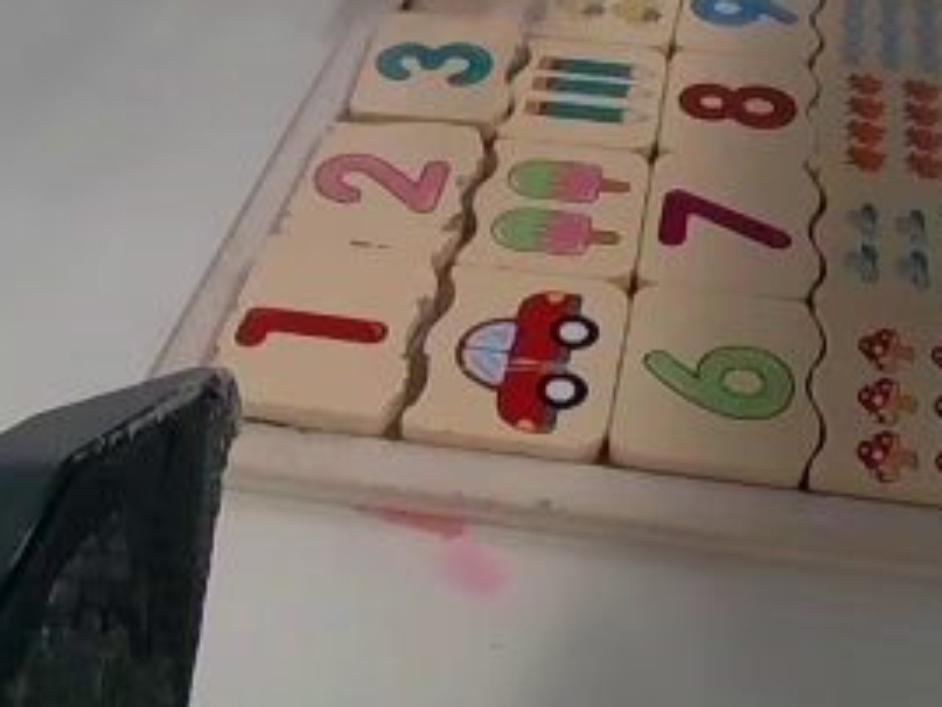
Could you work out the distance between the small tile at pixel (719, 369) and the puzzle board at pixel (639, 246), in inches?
1.2 in

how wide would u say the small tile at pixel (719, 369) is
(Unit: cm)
2.6 cm

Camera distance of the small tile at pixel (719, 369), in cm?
20.0 cm

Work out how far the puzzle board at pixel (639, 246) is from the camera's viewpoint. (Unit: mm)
224 mm

